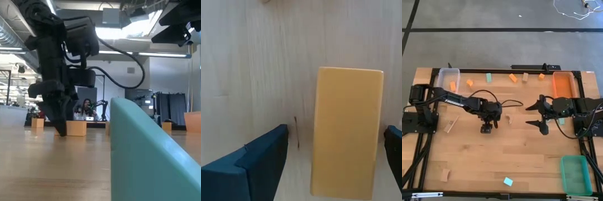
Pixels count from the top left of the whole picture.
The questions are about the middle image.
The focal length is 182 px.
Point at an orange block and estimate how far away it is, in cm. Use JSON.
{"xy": [346, 131], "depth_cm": 8.3}
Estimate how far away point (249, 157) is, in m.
0.07
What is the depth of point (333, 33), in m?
0.11
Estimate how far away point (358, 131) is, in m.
0.08
